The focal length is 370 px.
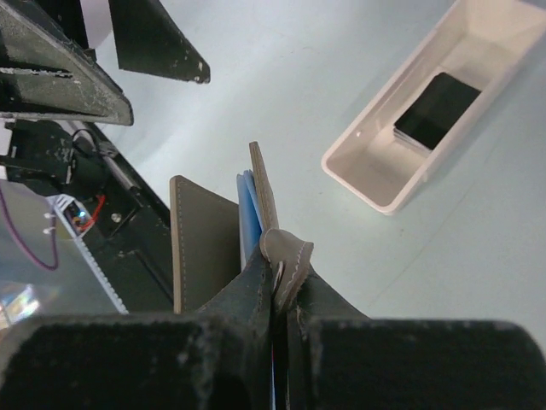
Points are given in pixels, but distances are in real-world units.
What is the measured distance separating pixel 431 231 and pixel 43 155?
48.3 centimetres

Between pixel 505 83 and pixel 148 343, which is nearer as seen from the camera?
pixel 148 343

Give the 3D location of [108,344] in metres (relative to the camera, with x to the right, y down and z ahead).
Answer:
(-0.015, 0.013, 0.033)

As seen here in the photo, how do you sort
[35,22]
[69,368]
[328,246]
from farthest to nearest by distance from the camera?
[328,246], [35,22], [69,368]

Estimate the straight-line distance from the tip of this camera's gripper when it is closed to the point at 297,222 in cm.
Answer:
31.5

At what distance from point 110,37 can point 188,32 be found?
0.17 meters

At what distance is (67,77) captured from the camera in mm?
186

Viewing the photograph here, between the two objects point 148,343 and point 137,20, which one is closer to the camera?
point 148,343

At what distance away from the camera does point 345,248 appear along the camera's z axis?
0.43 metres

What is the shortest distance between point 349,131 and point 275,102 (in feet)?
0.53

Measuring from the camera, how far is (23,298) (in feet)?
1.90

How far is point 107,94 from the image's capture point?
7.36 inches

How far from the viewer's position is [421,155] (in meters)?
0.42

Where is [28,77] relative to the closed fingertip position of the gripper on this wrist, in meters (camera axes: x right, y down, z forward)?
(-0.130, -0.084, 0.042)

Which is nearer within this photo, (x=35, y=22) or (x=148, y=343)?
(x=148, y=343)

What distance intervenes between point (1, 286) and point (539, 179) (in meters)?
0.77

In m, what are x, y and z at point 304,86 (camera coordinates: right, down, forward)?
(0.044, -0.167, 0.517)

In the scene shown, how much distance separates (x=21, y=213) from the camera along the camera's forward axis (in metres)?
0.64

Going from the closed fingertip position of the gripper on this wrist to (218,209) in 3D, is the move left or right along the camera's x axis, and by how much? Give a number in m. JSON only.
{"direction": "left", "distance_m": 0.030}

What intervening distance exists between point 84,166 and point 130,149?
8.4cm

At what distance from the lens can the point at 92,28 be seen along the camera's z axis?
713 mm

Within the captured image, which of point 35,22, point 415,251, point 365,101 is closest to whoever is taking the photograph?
point 35,22

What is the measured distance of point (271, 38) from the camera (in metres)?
0.56

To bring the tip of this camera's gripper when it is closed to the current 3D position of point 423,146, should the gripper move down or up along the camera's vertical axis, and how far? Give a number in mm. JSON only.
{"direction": "up", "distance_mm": 82}

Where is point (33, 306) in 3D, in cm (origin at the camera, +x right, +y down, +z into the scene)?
(-37.0, 15.6, 57.0)

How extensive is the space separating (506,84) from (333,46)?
0.23 m

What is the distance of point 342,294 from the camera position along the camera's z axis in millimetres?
419
